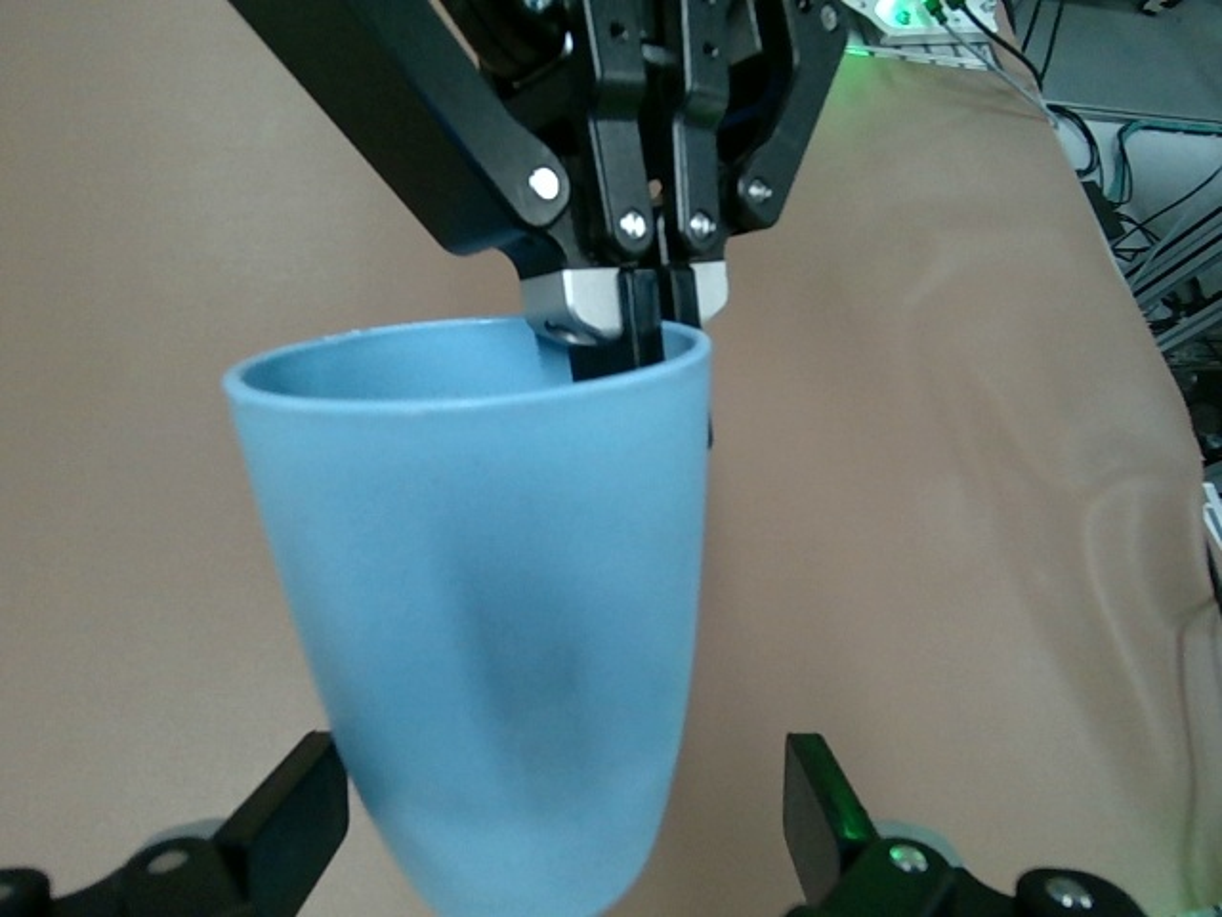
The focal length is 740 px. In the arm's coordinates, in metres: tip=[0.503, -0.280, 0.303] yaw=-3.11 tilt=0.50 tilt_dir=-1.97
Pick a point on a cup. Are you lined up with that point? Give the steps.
Cup: at (489, 612)
Going straight down, the gripper lands at: (570, 746)
Offset right in the picture ≈ -0.021 m
Offset up in the picture ≈ 0.020 m
Picture right, in the arm's axes = (cos(yaw), sin(yaw)) = (cos(-3.11), sin(-3.11)) = (-1.000, -0.032)
Picture up, in the arm's axes = (-sin(yaw), cos(yaw)) = (0.032, -1.000)
Move = offset right × picture right + offset up × picture up = -0.021 × (-1.000, -0.032) + 0.020 × (0.032, -1.000) = (0.022, -0.019) m
Goal = tip + move = (0.503, -0.280) + (0.022, -0.019) = (0.525, -0.299) m
Length of the move = √(0.022² + (-0.019)²) = 0.029 m
Lined up (within 0.02 m)? 0.029 ≥ 0.02, so no
